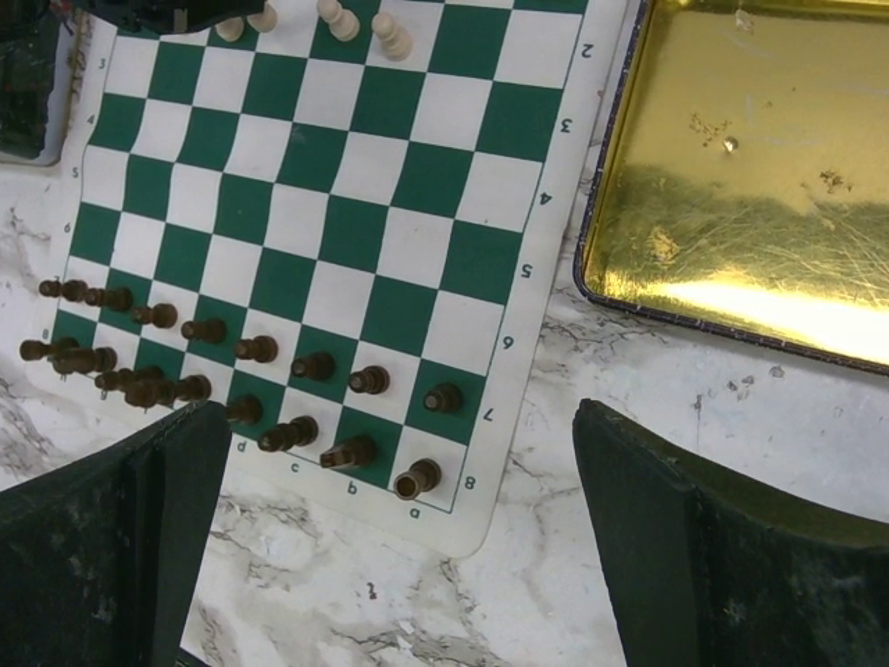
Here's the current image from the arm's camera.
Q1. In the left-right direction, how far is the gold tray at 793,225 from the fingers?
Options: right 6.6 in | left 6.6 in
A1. right 6.6 in

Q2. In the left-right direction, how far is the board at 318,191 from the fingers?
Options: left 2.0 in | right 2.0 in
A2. left 2.0 in

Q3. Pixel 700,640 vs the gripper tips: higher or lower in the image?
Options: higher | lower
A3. lower

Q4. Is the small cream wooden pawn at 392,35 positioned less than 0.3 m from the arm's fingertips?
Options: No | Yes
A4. Yes

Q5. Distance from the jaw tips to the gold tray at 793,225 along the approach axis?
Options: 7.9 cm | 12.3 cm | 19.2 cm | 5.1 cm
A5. 12.3 cm

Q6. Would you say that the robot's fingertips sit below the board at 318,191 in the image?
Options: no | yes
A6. yes

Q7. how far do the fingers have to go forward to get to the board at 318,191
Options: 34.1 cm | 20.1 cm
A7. 20.1 cm

